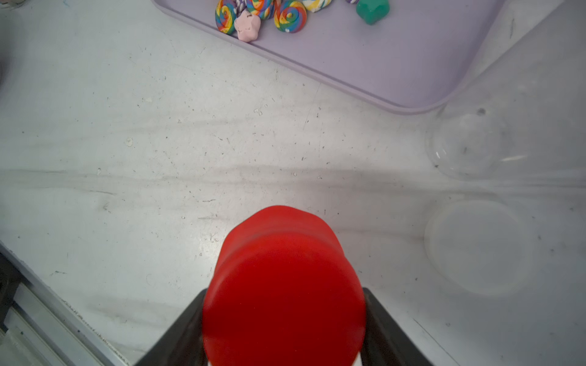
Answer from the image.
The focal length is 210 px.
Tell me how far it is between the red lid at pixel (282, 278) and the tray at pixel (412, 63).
approximately 17.4 cm
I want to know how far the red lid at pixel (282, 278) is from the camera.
approximately 7.0 cm
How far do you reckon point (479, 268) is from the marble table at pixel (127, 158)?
approximately 31.9 cm
